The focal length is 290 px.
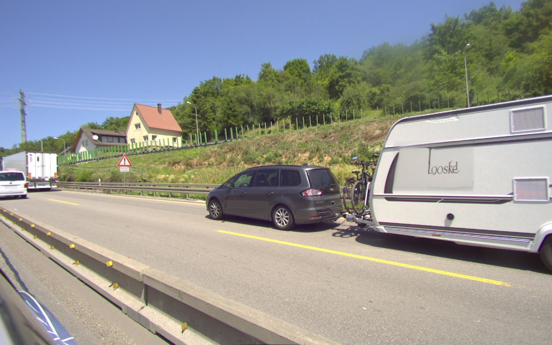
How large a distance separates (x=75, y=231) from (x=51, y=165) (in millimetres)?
26337

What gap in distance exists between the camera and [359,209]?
6.29 metres

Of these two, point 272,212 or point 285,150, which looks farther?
point 285,150

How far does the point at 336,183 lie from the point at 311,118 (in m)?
29.6

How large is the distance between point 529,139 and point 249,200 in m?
6.12

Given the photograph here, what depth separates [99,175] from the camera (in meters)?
30.6

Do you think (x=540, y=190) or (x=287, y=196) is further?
(x=287, y=196)

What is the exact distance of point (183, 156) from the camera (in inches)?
1222

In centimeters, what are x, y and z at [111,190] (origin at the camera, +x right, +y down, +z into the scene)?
(-1374, 160, 2454)

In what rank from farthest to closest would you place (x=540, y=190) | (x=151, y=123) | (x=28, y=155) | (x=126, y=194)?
(x=151, y=123) > (x=28, y=155) > (x=126, y=194) > (x=540, y=190)

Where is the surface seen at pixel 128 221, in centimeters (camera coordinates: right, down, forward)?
(-478, 162, 956)

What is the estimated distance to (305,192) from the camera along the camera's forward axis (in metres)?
7.03

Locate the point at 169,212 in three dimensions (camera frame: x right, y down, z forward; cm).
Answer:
(-412, 161, 1154)

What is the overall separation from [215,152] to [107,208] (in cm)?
1442

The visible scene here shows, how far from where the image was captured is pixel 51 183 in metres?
28.5

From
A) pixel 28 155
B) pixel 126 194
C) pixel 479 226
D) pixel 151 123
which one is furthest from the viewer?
pixel 151 123

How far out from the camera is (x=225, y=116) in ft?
178

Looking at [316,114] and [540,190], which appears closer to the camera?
[540,190]

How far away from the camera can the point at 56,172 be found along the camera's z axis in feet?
94.0

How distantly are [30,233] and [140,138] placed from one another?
5438 cm

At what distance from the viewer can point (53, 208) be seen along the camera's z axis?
47.3 feet

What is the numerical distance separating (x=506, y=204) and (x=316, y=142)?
1794cm

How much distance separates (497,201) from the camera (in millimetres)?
4387
